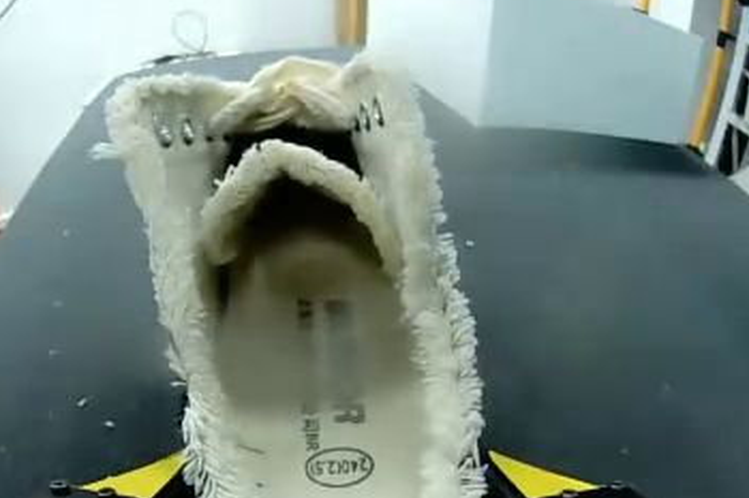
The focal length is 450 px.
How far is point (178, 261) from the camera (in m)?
0.105
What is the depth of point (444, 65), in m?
0.400
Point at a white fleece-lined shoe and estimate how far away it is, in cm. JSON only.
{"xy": [313, 308], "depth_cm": 13.9}
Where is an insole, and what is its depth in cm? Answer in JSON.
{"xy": [319, 372], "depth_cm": 12.7}
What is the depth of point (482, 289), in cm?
19.8
